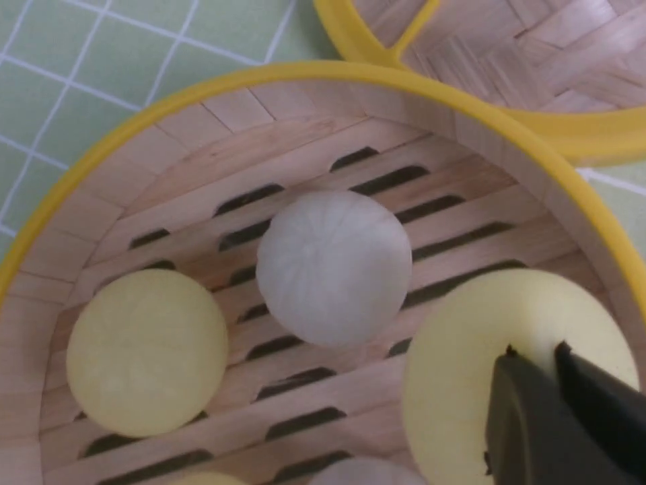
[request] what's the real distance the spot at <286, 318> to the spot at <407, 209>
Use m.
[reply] About 0.063 m.
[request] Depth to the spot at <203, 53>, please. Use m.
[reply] About 0.306 m.
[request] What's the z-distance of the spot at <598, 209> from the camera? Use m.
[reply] About 0.175 m.
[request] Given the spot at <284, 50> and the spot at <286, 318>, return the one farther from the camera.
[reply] The spot at <284, 50>.
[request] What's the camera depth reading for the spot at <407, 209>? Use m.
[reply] About 0.230 m.
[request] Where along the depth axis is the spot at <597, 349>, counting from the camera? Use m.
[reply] About 0.120 m.
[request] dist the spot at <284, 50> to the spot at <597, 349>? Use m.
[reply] About 0.218 m.
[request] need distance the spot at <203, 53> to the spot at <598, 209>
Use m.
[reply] About 0.207 m.
